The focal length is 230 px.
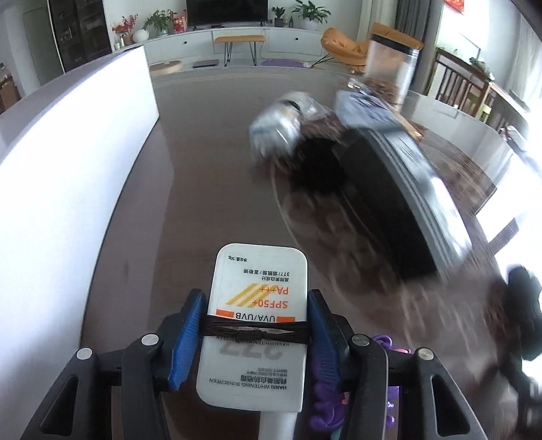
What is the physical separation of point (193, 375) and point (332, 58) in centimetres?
233.6

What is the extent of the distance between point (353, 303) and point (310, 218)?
0.213ft

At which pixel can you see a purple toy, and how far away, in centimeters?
(329, 401), 8.3 centimeters

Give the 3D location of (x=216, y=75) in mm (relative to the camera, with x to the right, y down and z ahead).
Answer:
(-92, -260, 351)

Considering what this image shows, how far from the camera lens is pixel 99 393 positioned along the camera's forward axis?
4.1 centimetres

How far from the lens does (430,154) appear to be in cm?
24.2

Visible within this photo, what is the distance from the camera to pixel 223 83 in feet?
1.057

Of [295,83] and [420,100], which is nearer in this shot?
[295,83]

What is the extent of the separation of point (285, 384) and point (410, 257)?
99mm

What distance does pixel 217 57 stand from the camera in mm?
2063

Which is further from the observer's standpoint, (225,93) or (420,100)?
(420,100)

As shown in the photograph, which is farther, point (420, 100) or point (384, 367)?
point (420, 100)

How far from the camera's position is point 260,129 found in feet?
0.568

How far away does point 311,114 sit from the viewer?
0.770 feet

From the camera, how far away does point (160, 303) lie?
0.379 ft

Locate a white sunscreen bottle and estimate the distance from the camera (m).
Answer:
(255, 371), 0.081 m

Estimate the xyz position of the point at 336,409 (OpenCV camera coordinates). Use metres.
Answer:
(0.033, 0.088, 0.080)

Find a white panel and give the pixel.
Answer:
(50, 162)

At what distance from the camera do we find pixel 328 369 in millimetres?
68

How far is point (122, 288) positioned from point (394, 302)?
17.0 cm
